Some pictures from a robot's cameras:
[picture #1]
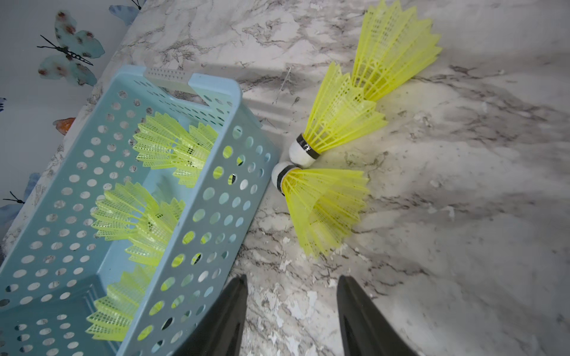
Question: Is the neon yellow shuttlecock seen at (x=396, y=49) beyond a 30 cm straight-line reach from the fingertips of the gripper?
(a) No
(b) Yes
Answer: (a)

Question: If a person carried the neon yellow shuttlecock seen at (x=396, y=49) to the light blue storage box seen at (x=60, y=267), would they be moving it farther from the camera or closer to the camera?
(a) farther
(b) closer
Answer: (a)

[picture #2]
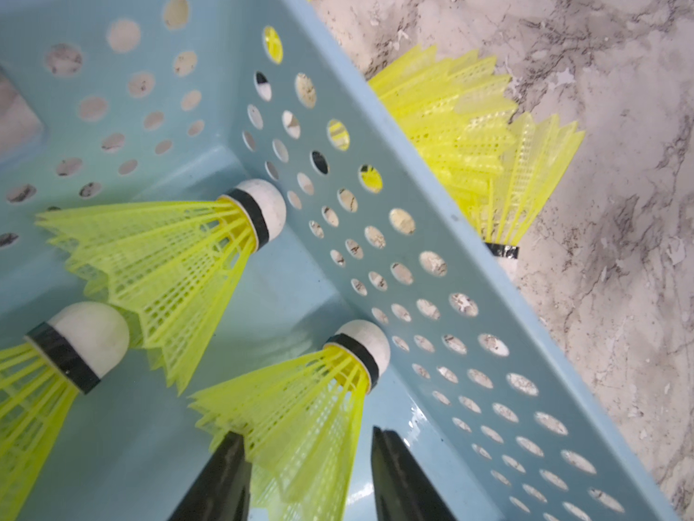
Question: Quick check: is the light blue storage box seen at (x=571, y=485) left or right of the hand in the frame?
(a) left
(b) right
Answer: (b)

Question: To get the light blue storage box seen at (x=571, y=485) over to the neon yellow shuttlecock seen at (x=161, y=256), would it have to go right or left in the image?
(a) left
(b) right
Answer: (a)

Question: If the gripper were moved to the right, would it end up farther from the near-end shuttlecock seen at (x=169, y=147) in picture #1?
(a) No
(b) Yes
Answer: (b)

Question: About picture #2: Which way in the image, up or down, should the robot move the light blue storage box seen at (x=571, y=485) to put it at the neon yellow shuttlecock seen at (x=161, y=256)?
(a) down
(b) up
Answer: (b)

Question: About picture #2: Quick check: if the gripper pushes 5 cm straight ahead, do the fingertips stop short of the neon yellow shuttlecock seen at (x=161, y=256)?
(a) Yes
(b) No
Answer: (b)

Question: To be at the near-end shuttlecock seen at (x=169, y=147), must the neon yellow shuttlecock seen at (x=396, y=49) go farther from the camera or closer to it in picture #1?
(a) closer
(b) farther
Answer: (b)

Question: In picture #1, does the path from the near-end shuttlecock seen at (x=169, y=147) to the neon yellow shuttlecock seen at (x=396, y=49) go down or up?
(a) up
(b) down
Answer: (a)

